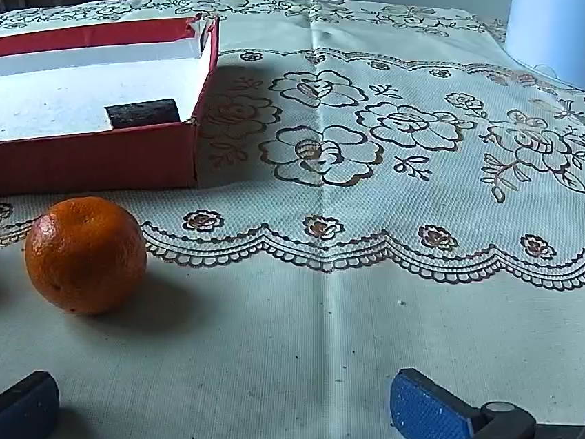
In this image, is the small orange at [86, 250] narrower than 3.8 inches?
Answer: Yes
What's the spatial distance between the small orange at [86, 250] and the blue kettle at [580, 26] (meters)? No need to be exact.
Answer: 0.46 meters or so.
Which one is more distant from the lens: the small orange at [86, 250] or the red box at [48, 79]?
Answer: It would be the red box.
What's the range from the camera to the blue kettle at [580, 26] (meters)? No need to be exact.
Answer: Around 0.35 meters.
